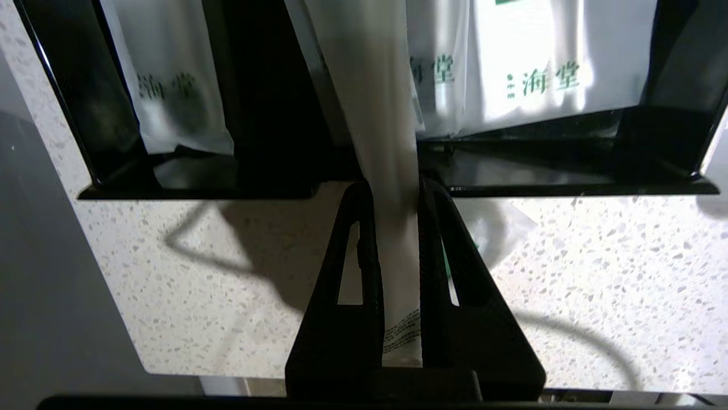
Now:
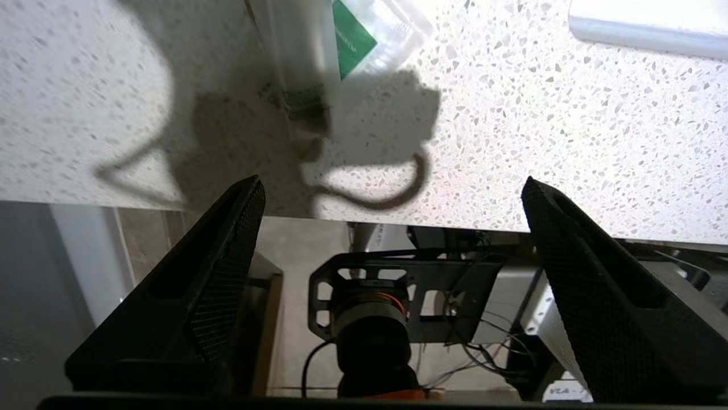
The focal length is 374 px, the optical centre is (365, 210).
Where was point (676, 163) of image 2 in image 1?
out of view
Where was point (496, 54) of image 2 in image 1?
[610, 240]
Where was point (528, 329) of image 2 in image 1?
out of view
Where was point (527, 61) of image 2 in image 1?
[648, 243]
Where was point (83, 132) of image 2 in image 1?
[215, 325]
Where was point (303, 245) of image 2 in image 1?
hidden
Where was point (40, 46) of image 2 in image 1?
[184, 269]
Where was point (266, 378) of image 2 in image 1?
out of view
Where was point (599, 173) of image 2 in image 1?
out of view
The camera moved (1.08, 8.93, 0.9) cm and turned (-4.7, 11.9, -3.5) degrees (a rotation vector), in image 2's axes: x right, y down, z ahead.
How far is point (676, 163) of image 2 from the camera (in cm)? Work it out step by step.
Match in image 1: out of view, so can't triangulate
Estimated depth ≈ 25.2 cm
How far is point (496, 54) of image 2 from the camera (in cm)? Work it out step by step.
Match in image 1: (610, 240)
Lens distortion: small
Without the rotation = (610, 240) rotated by (4.7, -11.9, 3.5) degrees = (509, 219)
Disparity in y = 219 - 54 = 165 px
Pixels from centre = 219 - 210 = 9 px
Depth = (focal length * move down - pixels from centre * move ahead) / disparity = (374 * 8.93 - 9 * 0.9) / 165 = (3339.82 - 8.1) / 165 = 3331.72 / 165 = 20.2 cm
